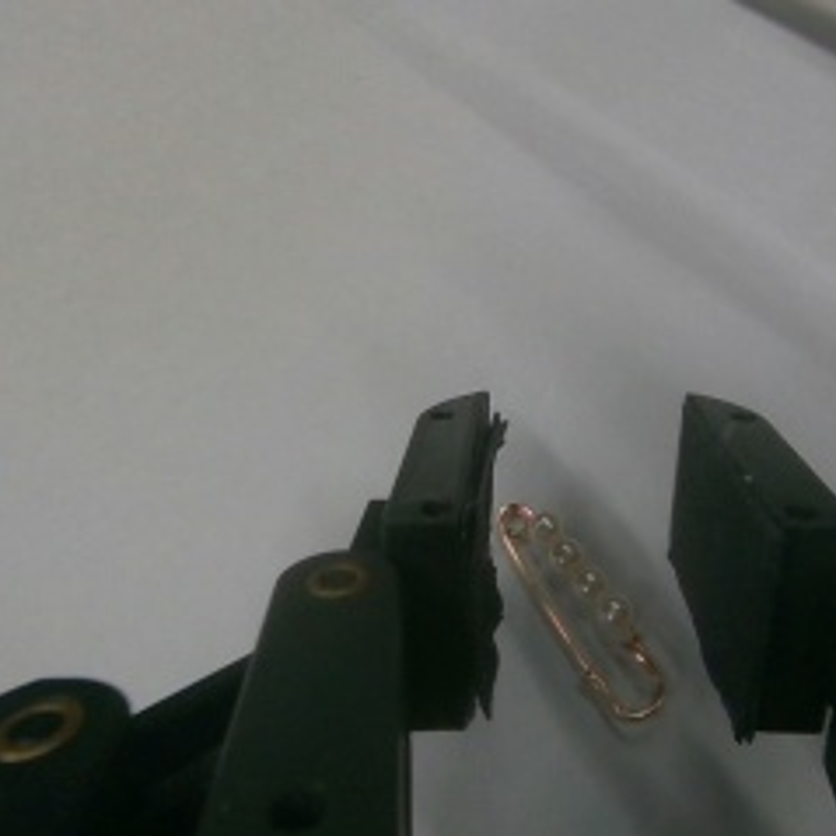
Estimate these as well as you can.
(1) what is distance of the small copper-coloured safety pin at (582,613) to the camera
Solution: 11.7 centimetres.
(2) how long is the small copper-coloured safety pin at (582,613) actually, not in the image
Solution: Roughly 3.8 centimetres.
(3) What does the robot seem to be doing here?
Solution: It seems to be lining up its gripper to pick up a small beaded safety pin from a white surface.
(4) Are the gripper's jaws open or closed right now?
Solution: The jaws are open, with a gap between them.
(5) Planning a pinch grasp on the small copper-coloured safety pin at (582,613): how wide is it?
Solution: Approximately 1.1 centimetres.
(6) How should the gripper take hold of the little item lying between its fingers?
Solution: It should close gently across the narrow width of the pin, so the thin wire doesn't bend and the beads aren't damaged.
